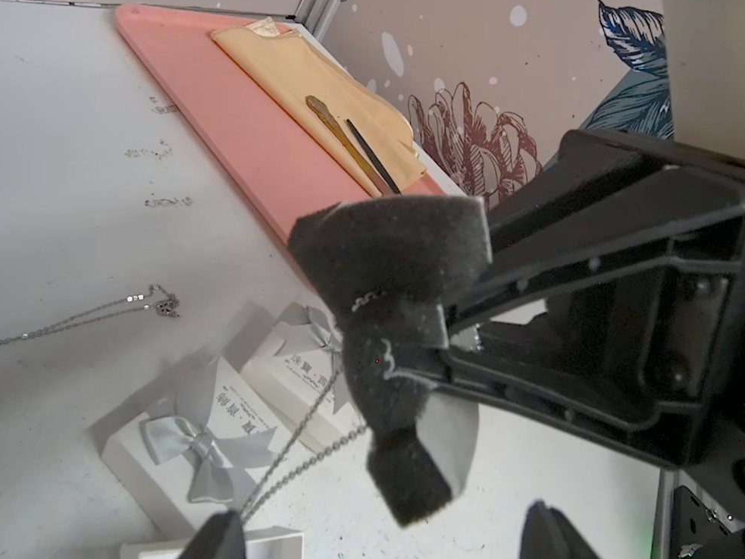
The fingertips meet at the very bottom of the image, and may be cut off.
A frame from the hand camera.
Which way must you shift to be aligned with the box at 216,405: left or right?
left
Which way must you shift to be aligned with the pink tray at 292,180: left or right?
left
Along the approach direction, how far is the box at 216,405 past the fingertips? Use m. A rough figure will do.
0.16
What distance along the pointing axis separates the jaws from the pink tray? Use m. A rough figure will do.
0.41
